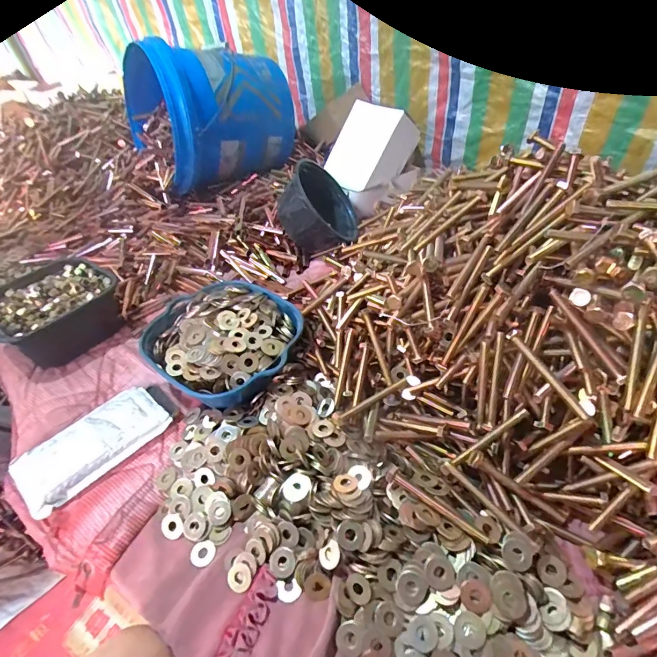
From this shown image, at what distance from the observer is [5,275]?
2.460ft

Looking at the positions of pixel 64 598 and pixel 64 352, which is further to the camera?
pixel 64 598

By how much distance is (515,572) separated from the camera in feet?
1.143

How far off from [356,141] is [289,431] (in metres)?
0.621

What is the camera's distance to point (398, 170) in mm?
830

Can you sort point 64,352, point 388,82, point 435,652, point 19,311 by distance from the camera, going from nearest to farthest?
point 435,652
point 19,311
point 64,352
point 388,82

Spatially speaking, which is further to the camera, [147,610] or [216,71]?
[216,71]

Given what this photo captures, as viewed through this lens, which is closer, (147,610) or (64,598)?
(147,610)

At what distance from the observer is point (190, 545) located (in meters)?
0.423

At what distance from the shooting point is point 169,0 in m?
1.241

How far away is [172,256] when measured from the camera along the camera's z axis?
71.5 centimetres

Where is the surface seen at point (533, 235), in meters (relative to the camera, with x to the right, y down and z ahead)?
(0.219, -0.099, 0.434)

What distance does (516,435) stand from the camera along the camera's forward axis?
438 mm

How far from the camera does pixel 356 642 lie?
1.130 ft

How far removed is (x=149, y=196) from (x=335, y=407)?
648 millimetres

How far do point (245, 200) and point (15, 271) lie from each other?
0.451 m

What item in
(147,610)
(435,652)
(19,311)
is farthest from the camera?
(19,311)

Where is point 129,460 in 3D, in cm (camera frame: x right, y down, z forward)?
(-23.3, 15.5, 47.7)

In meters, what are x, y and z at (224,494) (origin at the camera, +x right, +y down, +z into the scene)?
(-0.112, 0.179, 0.437)

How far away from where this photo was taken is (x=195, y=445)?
18.69 inches

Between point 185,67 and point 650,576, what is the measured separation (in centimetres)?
93.0

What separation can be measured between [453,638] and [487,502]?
12.1 cm

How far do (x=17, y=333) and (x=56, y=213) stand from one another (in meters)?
0.461
